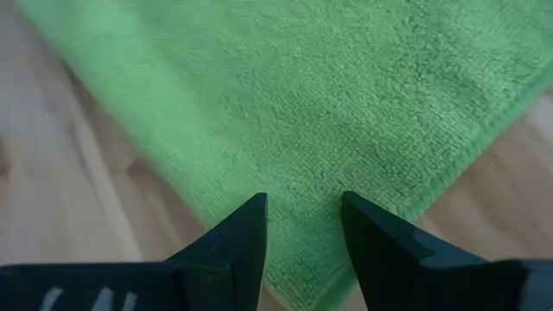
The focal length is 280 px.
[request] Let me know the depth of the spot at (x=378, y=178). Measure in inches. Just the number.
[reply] 4.4
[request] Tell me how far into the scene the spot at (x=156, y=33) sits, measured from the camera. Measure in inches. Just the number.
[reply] 5.9
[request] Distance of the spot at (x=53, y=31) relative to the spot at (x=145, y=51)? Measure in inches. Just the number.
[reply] 2.8
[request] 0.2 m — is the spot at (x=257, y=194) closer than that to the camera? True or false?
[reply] True.
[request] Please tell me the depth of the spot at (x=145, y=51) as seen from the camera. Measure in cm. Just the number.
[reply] 14.9
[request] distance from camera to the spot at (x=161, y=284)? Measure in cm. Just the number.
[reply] 3.6
